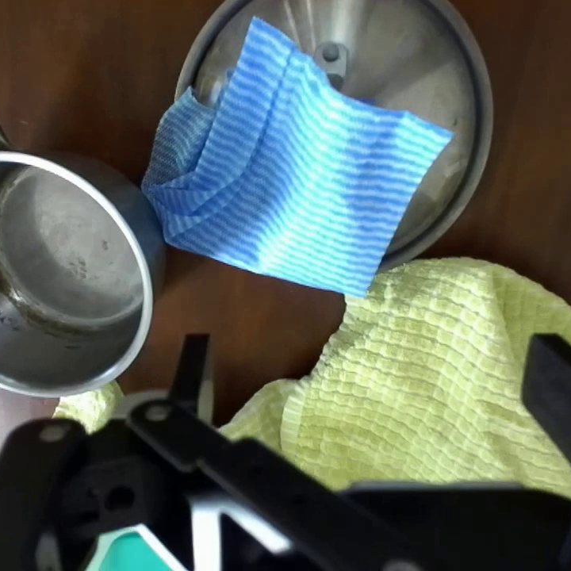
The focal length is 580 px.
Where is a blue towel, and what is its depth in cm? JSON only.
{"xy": [286, 169], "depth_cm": 33.9}
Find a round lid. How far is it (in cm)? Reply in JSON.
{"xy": [392, 48], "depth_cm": 34.5}
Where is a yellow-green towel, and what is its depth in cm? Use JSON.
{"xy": [403, 411], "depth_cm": 38.1}
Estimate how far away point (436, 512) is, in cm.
9.1
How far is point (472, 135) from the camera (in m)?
0.355
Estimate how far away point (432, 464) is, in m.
0.381
